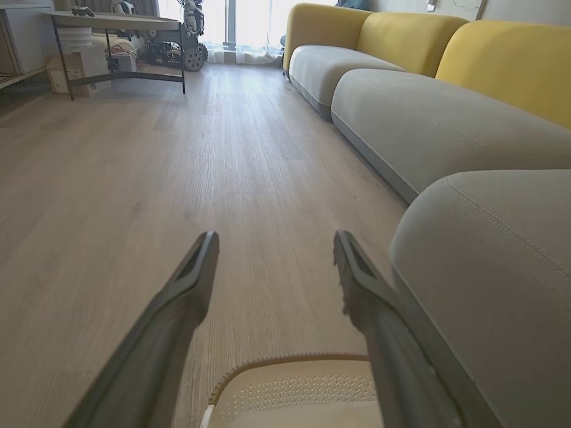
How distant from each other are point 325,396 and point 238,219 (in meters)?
0.581

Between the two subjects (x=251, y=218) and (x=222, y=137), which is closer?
(x=251, y=218)

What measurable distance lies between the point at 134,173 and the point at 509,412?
3.969 ft

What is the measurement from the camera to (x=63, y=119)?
147.9cm

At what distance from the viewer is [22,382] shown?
49.0 centimetres

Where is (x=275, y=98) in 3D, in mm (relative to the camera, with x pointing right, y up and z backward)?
(-76, 875, -2199)

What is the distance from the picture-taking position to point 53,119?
1.465 m

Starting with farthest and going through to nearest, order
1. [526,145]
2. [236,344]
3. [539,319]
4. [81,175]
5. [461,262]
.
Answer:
[81,175]
[526,145]
[236,344]
[461,262]
[539,319]

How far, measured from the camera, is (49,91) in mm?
1840

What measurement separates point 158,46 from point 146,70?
426mm

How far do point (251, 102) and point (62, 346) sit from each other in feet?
6.020

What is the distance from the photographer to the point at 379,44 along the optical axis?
7.222 feet

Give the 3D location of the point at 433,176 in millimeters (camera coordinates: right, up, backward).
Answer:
(458, 116, -905)

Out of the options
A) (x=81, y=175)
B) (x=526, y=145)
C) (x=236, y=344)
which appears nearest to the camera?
(x=236, y=344)

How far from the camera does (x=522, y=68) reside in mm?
1142

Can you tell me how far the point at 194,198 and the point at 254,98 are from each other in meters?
1.393

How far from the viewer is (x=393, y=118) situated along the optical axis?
109.4 cm

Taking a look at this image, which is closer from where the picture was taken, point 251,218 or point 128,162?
point 251,218

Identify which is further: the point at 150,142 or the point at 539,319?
the point at 150,142

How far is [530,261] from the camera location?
1.295 feet

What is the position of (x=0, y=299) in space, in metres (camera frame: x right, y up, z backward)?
(-0.622, -0.188, -0.616)

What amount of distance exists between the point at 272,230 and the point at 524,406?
0.663 metres

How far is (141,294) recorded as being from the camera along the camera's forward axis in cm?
66.1
